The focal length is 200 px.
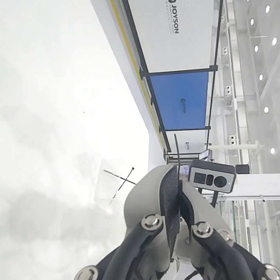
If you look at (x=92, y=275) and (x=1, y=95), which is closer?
(x=92, y=275)

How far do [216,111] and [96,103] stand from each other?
5.31 meters

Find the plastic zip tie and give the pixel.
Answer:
(178, 160)

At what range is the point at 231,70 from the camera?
17.734ft

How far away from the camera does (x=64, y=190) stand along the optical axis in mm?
299

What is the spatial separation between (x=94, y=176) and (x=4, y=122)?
0.589ft

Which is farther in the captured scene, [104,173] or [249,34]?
[249,34]

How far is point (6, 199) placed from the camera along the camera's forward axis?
0.705 feet

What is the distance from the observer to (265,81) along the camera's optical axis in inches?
193.95

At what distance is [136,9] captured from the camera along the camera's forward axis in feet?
7.56

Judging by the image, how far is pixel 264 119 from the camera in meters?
4.78

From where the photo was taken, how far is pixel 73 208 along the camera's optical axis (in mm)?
310

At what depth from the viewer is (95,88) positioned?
421 mm

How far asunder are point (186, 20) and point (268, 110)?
3.93 meters

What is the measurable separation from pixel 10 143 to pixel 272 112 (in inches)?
227.02

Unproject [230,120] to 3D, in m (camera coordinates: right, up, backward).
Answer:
(2.555, 0.588, -5.103)

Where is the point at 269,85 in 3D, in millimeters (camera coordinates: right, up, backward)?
(3396, 1457, -4701)

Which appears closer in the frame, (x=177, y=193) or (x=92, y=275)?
(x=92, y=275)
